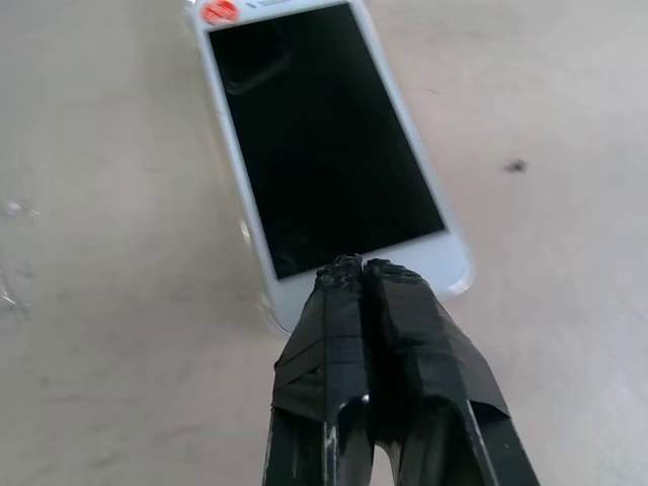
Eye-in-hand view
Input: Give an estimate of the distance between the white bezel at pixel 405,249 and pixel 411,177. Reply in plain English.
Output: approx 2.4 cm
